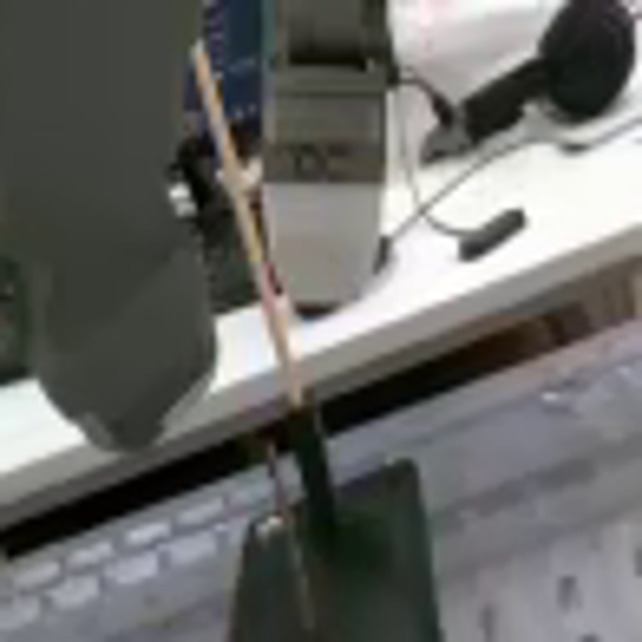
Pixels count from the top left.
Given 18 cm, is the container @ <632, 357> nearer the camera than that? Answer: Nope
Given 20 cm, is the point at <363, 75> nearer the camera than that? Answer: Yep
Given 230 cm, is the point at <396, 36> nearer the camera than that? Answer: Yep
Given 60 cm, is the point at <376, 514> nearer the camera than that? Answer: Yep
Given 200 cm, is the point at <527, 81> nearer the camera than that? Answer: Yep
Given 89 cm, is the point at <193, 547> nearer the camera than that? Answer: Yep
